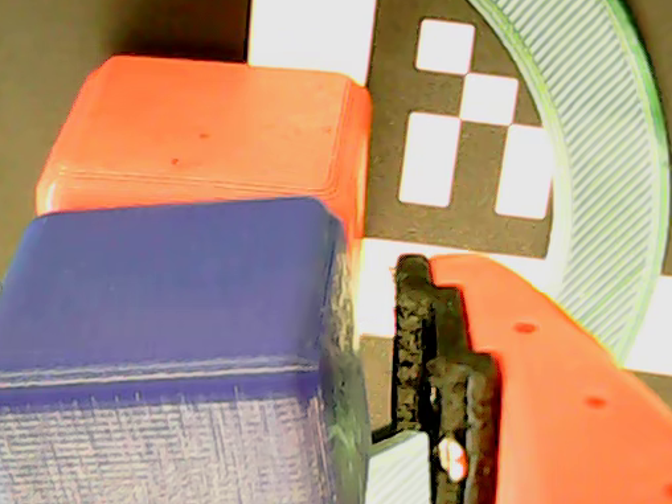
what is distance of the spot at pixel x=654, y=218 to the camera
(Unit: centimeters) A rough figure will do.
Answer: 20 cm.
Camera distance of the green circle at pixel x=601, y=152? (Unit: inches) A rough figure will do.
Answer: 8 in or so.
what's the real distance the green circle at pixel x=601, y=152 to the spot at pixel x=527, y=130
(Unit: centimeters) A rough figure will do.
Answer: I get 2 cm.
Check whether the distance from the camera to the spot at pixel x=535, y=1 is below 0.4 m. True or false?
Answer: true
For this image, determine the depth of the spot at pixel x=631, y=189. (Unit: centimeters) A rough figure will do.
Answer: Roughly 20 cm from the viewpoint.
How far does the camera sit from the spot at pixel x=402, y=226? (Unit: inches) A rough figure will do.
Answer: Its depth is about 8 in.
